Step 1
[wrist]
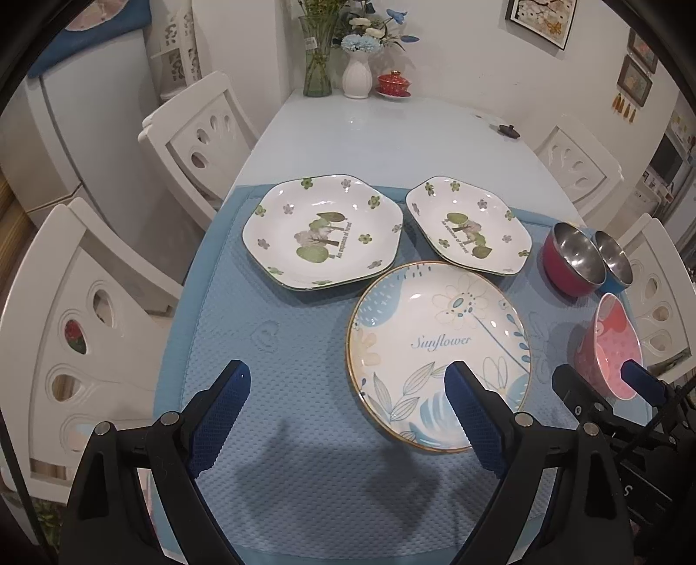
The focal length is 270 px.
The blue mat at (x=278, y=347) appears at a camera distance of 24.1 cm.
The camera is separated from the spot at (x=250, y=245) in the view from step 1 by 26.9 cm.
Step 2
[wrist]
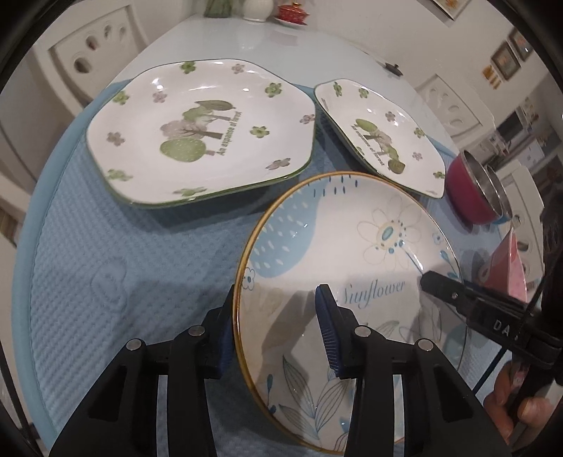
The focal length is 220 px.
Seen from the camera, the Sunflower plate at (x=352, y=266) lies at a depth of 13.2 cm.
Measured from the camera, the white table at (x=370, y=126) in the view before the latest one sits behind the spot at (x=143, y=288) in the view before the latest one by 20.6 cm.
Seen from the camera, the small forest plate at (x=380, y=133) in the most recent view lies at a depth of 21.9 cm.
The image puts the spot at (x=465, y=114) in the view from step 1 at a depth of 64.9 cm.
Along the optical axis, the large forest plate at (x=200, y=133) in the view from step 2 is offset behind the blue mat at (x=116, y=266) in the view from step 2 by 4.9 cm.
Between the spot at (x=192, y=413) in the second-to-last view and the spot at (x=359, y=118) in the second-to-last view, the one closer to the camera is the spot at (x=192, y=413) in the second-to-last view.
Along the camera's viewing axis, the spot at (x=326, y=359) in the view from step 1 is 23.8 cm out.
